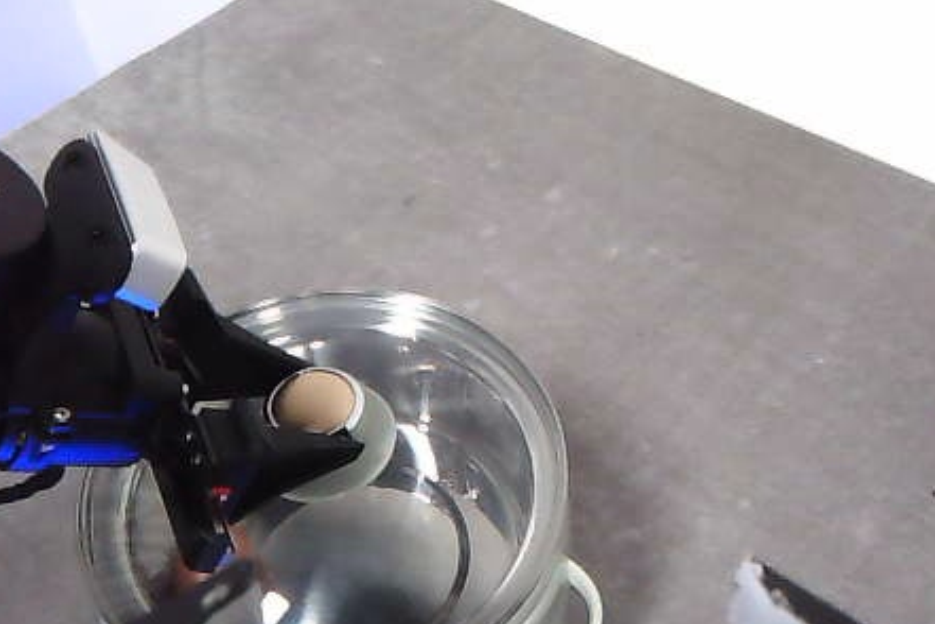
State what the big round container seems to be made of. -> Clear glass or clear plastic
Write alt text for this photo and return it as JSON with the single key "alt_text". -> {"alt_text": "A black robot gripper holding a pale object with a tan round top above a clear round container on a grey surface."}
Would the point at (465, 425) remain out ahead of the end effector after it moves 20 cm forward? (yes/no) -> yes
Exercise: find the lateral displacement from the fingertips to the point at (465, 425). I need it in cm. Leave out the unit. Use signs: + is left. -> +1.9
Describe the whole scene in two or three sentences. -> A black robotic gripper with blue-lit parts reaches in from the left and holds a pale, rounded object with a tan circular top over a clear round vessel. The vessel stands on a mottled grey surface, with a bright white area beyond the surface's edge. Part of a black and white object shows at the bottom right.
